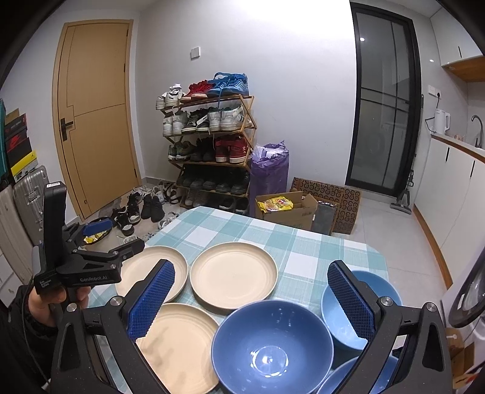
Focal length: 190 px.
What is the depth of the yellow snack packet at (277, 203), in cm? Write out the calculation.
Real size: about 18.6 cm
Edges: (259, 206), (292, 202)
Size in pixels = sqrt((292 - 259)^2 + (206 - 202)^2) = 33 px
Depth = focal length * real size / size in pixels = 190 * 18.6 / 33 = 107.1 cm
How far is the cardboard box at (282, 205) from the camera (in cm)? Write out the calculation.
Real size: about 34.4 cm
Edges: (255, 199), (314, 213)
Size in pixels = sqrt((314 - 255)^2 + (213 - 199)^2) = 61 px
Depth = focal length * real size / size in pixels = 190 * 34.4 / 61 = 107.1 cm
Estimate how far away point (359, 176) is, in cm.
168.1
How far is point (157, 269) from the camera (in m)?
0.093
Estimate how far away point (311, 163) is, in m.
1.191
